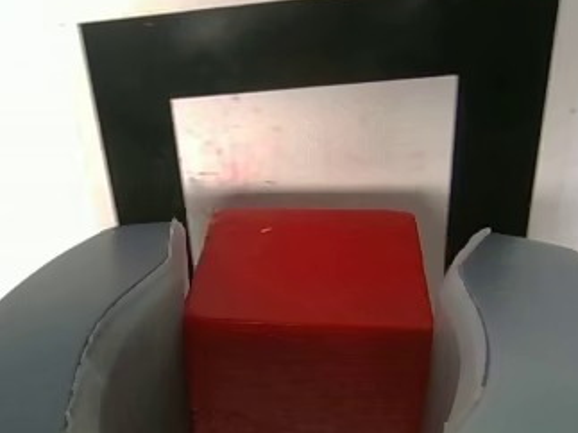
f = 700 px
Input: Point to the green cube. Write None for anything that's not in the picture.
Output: None
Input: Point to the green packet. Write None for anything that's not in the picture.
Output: None
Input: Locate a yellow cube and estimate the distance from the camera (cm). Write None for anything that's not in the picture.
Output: None
Input: Depth of the spot at 276,40 from the viewer?
Output: 15.3 cm
Input: Compute the depth of the spot at 559,63 in camera coordinates.
Output: 15.6 cm
Input: Please tell me the depth of the red cube at 308,344 as seen from the camera. Write None for anything that's not in the picture.
Output: 11.4 cm
